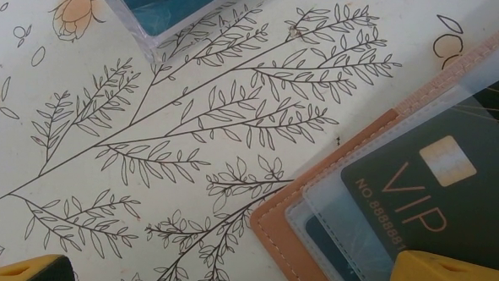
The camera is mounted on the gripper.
### Which way must the teal card near (340,250) move, left or right in the image, to line up with the gripper?
(A) left
(B) right
(A)

### Which side of the image would the dark card marked VIP near (431,188) move toward on its way to the teal card near (340,250), the left or the right?
(A) right
(B) left
(B)

### To widen the gripper's gap from the tan card holder near (313,264), is a move to the left or to the right needed?
(A) left
(B) right
(A)

### Moving the dark card marked VIP near (431,188) toward the teal card near (340,250): up or down, as seen in the picture?
(A) down
(B) up
(A)

### Take the tan card holder near (313,264) as the reference point: in the frame, is the dark card marked VIP near (431,188) up or down from it?
(A) down
(B) up
(B)

